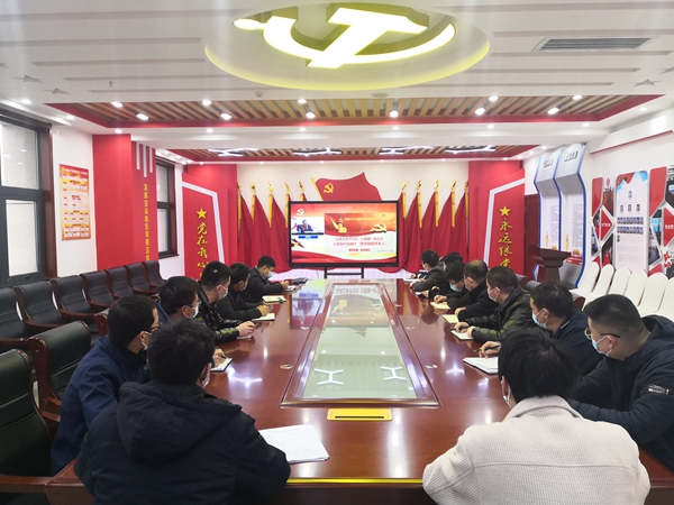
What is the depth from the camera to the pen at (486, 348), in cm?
311.0
